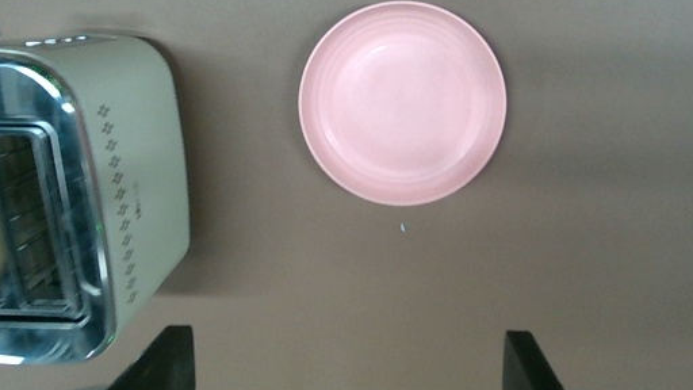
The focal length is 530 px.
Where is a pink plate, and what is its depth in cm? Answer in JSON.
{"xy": [402, 102], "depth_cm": 52.2}
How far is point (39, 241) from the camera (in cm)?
40.5
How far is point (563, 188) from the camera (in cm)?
54.3
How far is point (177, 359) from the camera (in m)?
0.140
